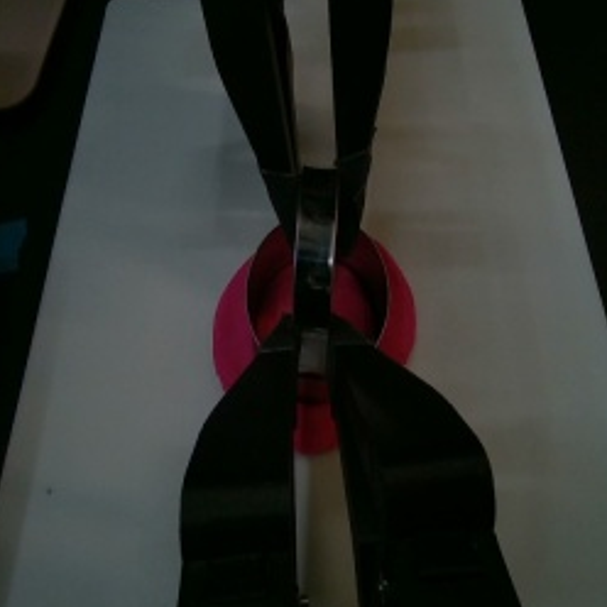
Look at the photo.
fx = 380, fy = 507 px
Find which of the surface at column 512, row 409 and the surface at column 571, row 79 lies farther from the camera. The surface at column 571, row 79.
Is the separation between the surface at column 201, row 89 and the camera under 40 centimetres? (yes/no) Yes.
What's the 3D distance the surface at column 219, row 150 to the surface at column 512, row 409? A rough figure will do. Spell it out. Sixteen centimetres.
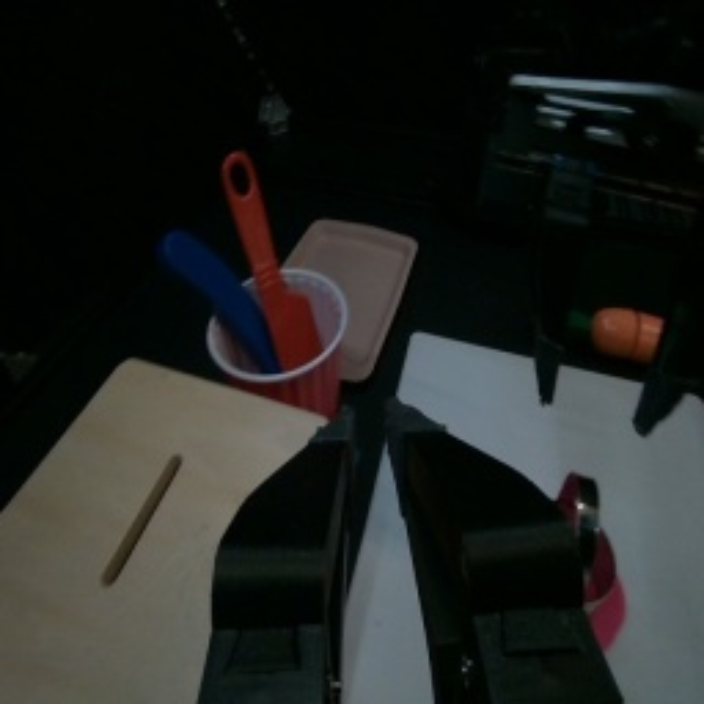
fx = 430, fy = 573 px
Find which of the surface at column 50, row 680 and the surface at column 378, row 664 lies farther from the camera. The surface at column 378, row 664.
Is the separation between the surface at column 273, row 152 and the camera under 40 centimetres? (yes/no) No.
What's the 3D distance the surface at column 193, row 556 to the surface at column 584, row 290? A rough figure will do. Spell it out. Forty-seven centimetres.
